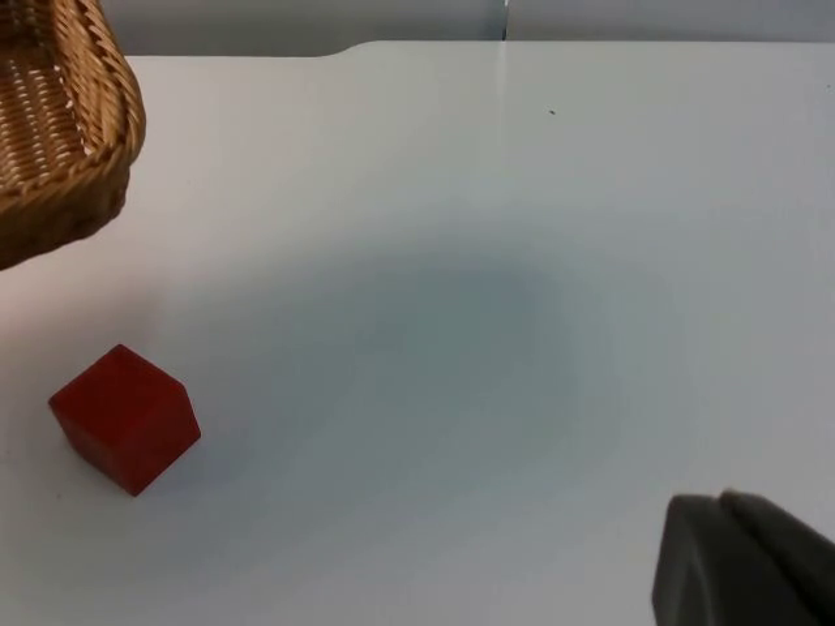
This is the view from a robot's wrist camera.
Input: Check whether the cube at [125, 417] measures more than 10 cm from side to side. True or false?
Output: false
